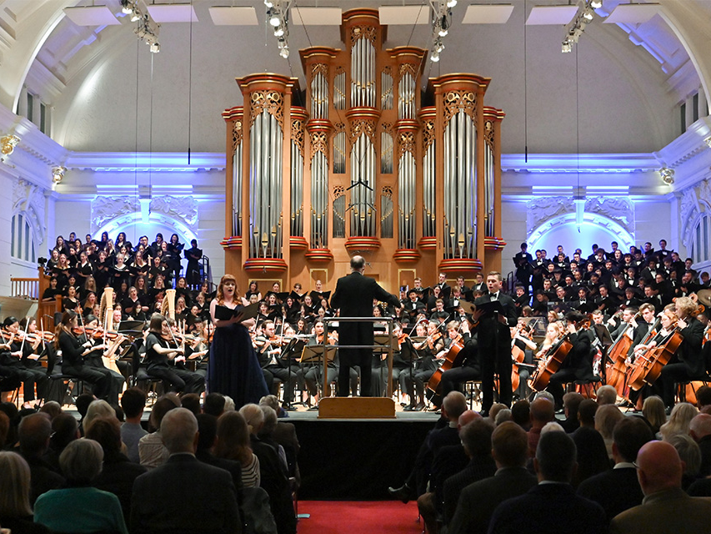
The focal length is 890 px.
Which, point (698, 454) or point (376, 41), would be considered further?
point (376, 41)

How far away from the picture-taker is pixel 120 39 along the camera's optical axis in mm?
17824

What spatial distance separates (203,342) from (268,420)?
515cm

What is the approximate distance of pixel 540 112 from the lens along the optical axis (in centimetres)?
1770

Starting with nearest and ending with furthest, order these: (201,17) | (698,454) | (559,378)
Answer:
(698,454) → (559,378) → (201,17)

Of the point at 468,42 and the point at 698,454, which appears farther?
the point at 468,42

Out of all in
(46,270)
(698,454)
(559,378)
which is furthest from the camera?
(46,270)

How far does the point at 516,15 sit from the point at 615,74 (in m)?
2.32

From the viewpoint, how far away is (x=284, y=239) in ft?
47.4

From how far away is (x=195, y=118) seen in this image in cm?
1784

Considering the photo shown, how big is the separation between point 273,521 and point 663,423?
224 cm

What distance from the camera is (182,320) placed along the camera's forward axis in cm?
1029

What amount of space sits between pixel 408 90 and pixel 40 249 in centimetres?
770

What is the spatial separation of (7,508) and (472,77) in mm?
13083

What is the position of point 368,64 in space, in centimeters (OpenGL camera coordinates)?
(21, 338, -1489)

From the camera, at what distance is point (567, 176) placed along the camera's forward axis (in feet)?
57.1

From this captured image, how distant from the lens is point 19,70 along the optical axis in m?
15.0

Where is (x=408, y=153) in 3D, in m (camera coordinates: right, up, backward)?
(0.88, 1.89, -14.77)

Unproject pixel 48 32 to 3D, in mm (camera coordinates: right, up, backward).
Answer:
(-5154, 3943, -15023)

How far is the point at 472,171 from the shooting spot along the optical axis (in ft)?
48.0

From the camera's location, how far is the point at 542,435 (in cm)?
285

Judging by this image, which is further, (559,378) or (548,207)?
(548,207)

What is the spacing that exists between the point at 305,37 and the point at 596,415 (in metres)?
14.3
